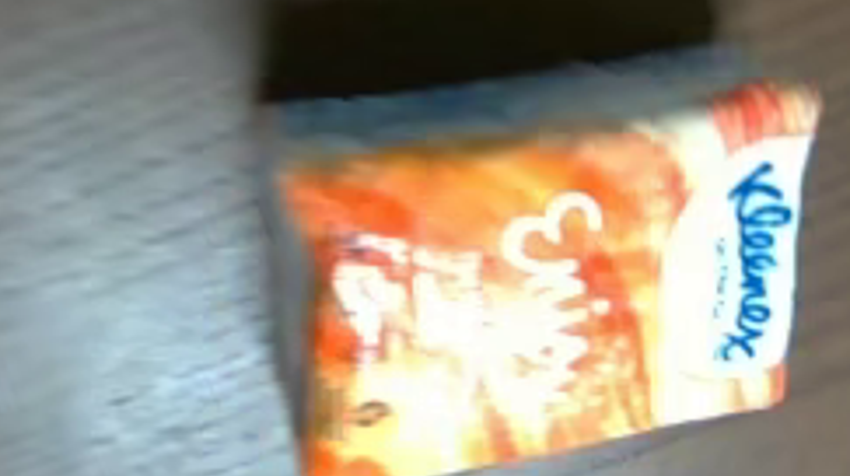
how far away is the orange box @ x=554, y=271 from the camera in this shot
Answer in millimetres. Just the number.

147

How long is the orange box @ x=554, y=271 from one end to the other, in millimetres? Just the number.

68

